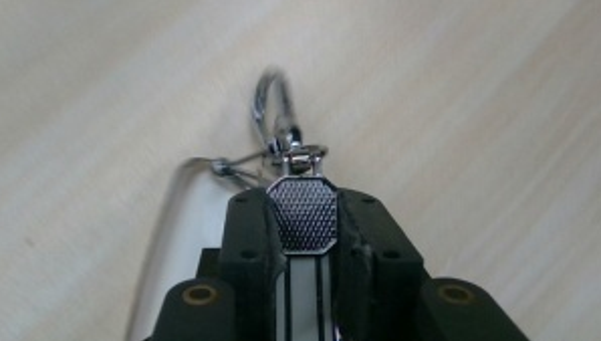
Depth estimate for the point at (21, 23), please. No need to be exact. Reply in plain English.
The distance from the camera to the point at (21, 23) is 0.15 m.

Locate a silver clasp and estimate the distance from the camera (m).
(275, 118), 0.16 m

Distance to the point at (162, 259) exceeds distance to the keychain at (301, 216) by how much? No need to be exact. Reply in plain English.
Subtracting the depth of the keychain at (301, 216) from that of the point at (162, 259) gives 0.04 m.

